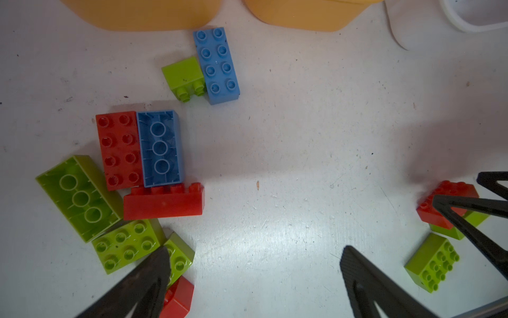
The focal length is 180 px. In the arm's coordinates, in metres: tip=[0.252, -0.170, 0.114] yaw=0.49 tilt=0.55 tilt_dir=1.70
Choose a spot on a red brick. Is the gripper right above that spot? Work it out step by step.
Red brick: at (119, 149)
Going straight down, the gripper lands at: (232, 210)
Offset right in the picture ≈ -0.104 m
Offset up in the picture ≈ 0.060 m
Picture right, in the arm's axes = (cos(yaw), sin(yaw)) = (cos(0.49), sin(0.49)) = (0.882, 0.471)
Picture up, in the arm's axes = (-sin(yaw), cos(yaw)) = (-0.471, 0.882)
Move = offset right · picture right + offset up · picture up = -0.104 · (0.882, 0.471) + 0.060 · (-0.471, 0.882) = (-0.120, 0.004) m
Target = tip + move = (0.252, -0.170) + (-0.120, 0.004) = (0.132, -0.166) m
Length of the move = √((-0.120)² + 0.004²) = 0.120 m
Lined up (within 0.02 m)? 0.120 ≥ 0.02, so no
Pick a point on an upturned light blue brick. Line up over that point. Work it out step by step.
Upturned light blue brick: at (160, 149)
Going straight down, the gripper lands at: (232, 210)
Offset right in the picture ≈ -0.070 m
Offset up in the picture ≈ 0.061 m
Picture right, in the arm's axes = (cos(yaw), sin(yaw)) = (cos(0.49), sin(0.49)) = (0.882, 0.471)
Picture up, in the arm's axes = (-sin(yaw), cos(yaw)) = (-0.471, 0.882)
Move = offset right · picture right + offset up · picture up = -0.070 · (0.882, 0.471) + 0.061 · (-0.471, 0.882) = (-0.090, 0.021) m
Target = tip + move = (0.252, -0.170) + (-0.090, 0.021) = (0.162, -0.149) m
Length of the move = √((-0.090)² + 0.021²) = 0.092 m
Lined up before the move (within 0.02 m)? 0.092 ≥ 0.02, so no
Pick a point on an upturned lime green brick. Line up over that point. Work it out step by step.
Upturned lime green brick: at (78, 196)
Going straight down, the gripper lands at: (232, 210)
Offset right in the picture ≈ -0.134 m
Offset up in the picture ≈ 0.021 m
Picture right, in the arm's axes = (cos(yaw), sin(yaw)) = (cos(0.49), sin(0.49)) = (0.882, 0.471)
Picture up, in the arm's axes = (-sin(yaw), cos(yaw)) = (-0.471, 0.882)
Move = offset right · picture right + offset up · picture up = -0.134 · (0.882, 0.471) + 0.021 · (-0.471, 0.882) = (-0.128, -0.045) m
Target = tip + move = (0.252, -0.170) + (-0.128, -0.045) = (0.124, -0.215) m
Length of the move = √((-0.128)² + (-0.045)²) = 0.136 m
Lined up before the move (within 0.02 m)? 0.136 ≥ 0.02, so no
